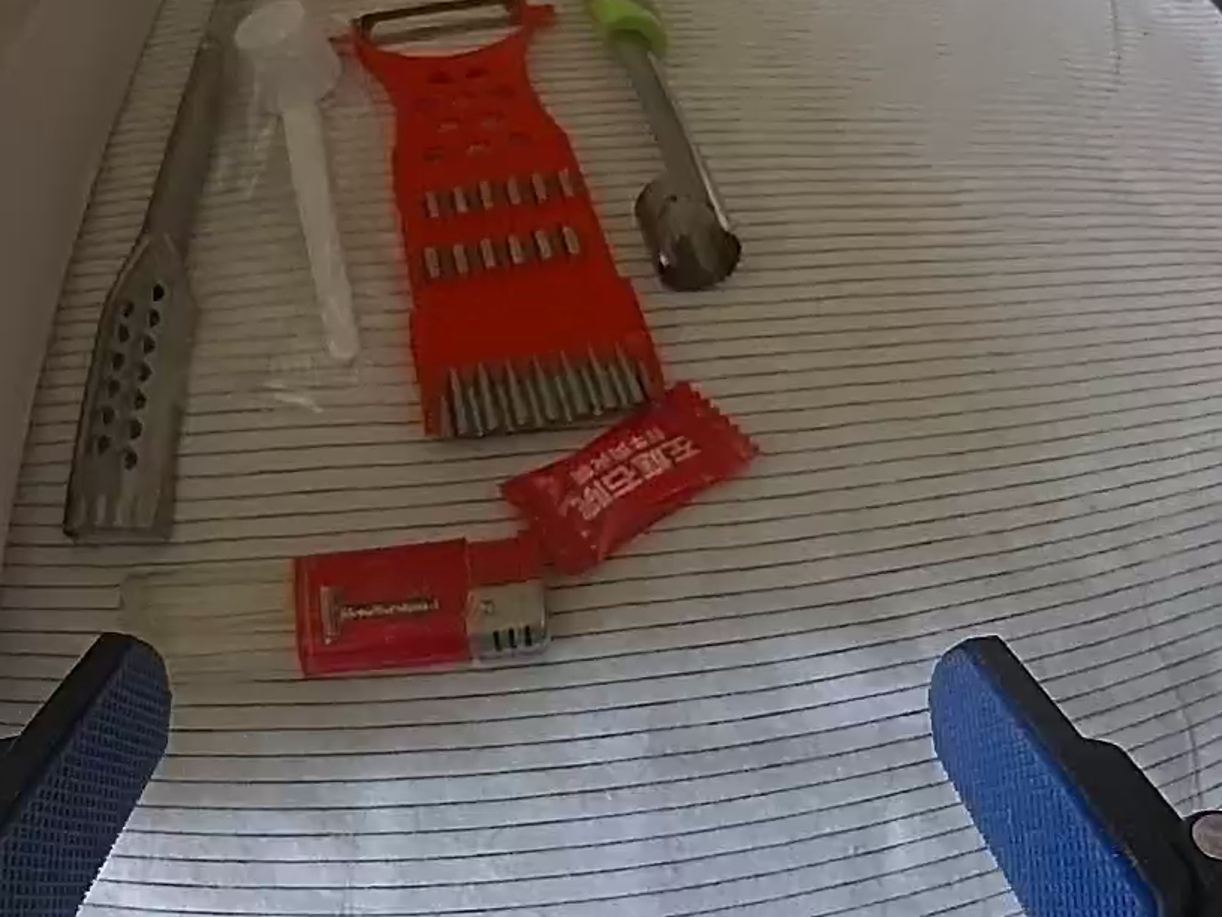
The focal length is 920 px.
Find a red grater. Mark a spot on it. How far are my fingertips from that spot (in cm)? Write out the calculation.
Where the fingertips would meet: at (549, 603), depth ≈ 13.1 cm
Red grater: at (514, 212), depth ≈ 21.4 cm
Forward = object depth - fingertip depth = 21.4 - 13.1 = 8.3 cm
Right of the fingertips ≈ -0.8 cm
Down from the fingertips ≈ -7.0 cm
Straight-line distance = √(forward² + right² + down²) = √(8.3² + (-0.8)² + (-7.0)²) = 10.9 cm
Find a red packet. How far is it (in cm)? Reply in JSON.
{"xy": [628, 480], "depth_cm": 17.9}
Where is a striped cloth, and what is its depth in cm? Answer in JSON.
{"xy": [870, 271], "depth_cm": 21.8}
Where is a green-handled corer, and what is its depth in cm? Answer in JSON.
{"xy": [638, 77], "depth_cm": 23.7}
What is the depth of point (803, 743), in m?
0.155
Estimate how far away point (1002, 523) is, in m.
0.180
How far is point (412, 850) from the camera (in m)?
0.143
